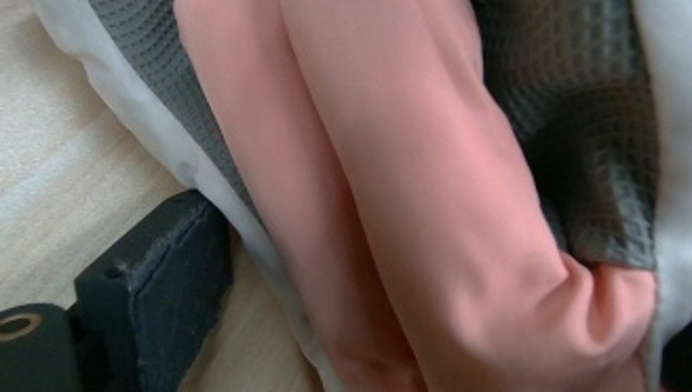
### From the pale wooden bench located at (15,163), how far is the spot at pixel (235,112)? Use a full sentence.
From the pale wooden bench located at (15,163) to the spot at pixel (235,112) it is 0.053 meters.

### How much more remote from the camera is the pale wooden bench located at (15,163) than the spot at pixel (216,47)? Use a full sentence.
Behind the spot at pixel (216,47), at a greater camera distance, sits the pale wooden bench located at (15,163), by 0.022 meters.

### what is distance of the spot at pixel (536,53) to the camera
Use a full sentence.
The spot at pixel (536,53) appears at a camera distance of 0.060 meters.

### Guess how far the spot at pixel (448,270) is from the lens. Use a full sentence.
From the lens, the spot at pixel (448,270) is about 0.060 meters away.

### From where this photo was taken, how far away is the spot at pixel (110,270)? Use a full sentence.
The camera's distance to the spot at pixel (110,270) comes out to 0.063 meters.

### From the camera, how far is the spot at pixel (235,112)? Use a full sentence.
Looking through the camera, the spot at pixel (235,112) is about 0.072 meters away.

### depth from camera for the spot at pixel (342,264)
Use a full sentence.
The spot at pixel (342,264) has a depth from the camera of 0.072 meters.

